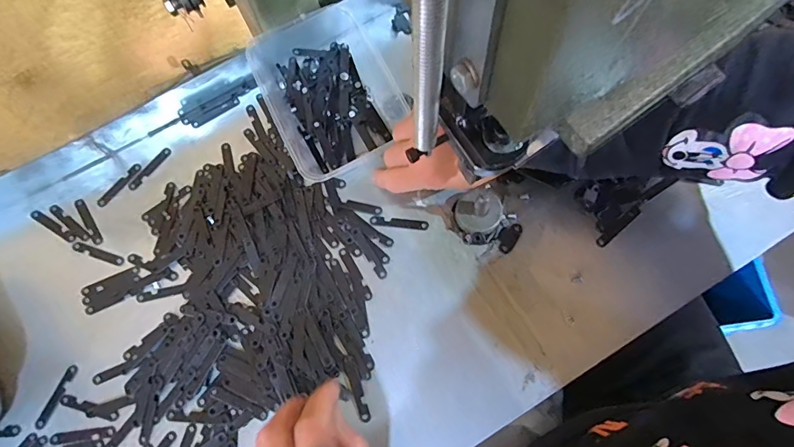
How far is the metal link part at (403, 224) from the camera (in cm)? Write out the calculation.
Edges: (369, 220), (429, 226)
True size: about 5.3 cm
Size in the image = sqrt((429 - 369)^2 + (226 - 220)^2) = 60 px
Focal length: about 440 px
Depth = focal length * true size / size in the image = 440 * 5.3 / 60 = 38.9 cm
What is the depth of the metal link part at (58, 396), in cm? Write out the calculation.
Edges: (75, 365), (37, 429)
True size: about 6.2 cm
Size in the image = sqrt((75 - 37)^2 + (429 - 365)^2) = 74 px
Depth = focal length * true size / size in the image = 440 * 6.2 / 74 = 36.9 cm
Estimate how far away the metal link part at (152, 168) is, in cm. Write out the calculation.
Edges: (129, 189), (169, 148)
True size: about 5.5 cm
Size in the image = sqrt((169 - 129)^2 + (189 - 148)^2) = 57 px
Depth = focal length * true size / size in the image = 440 * 5.5 / 57 = 42.5 cm
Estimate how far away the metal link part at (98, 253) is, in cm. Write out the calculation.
Edges: (72, 244), (123, 263)
True size: about 5.0 cm
Size in the image = sqrt((123 - 72)^2 + (263 - 244)^2) = 54 px
Depth = focal length * true size / size in the image = 440 * 5.0 / 54 = 40.7 cm
